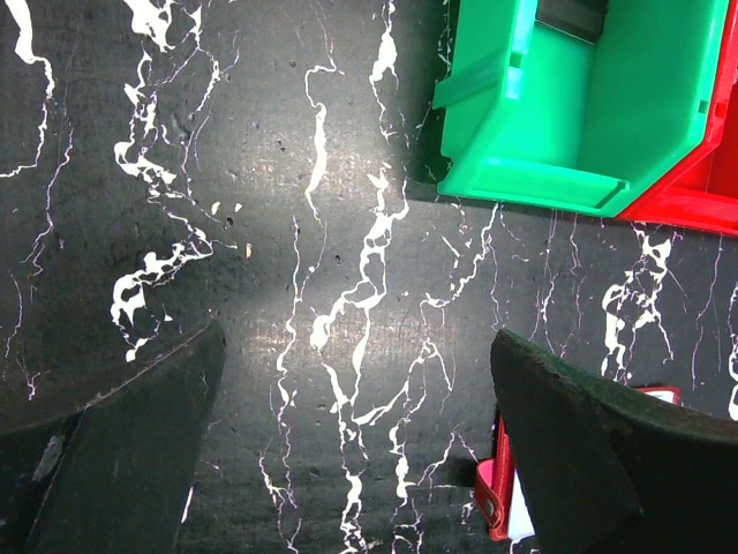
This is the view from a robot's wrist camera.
Not the pixel distance, the real one: how far is the spot at pixel (194,313) from the spot at pixel (345,119), in mm? Roughly is fine.
Answer:
137 mm.
Now determine: the spot at pixel (594,503) or the spot at pixel (345,119), which is farther from the camera?
Answer:
The spot at pixel (345,119).
What's the camera depth reading for the spot at pixel (194,313), in mm? Roughly is fine.
Answer:
247 mm.
